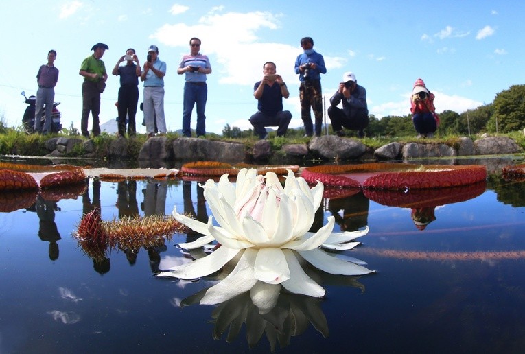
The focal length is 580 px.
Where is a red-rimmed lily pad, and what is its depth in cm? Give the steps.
Location: (394, 175)
Endpoints: (301, 174), (485, 175)
Apparent size = sqrt((485 - 301)^2 + (175 - 174)^2) = 184 px
Real size: about 147.9 cm
Depth = focal length * real size / apparent size = 580 * 147.9 / 184 = 466.2 cm
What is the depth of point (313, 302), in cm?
283.4
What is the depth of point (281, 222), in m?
2.877
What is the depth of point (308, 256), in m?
2.987
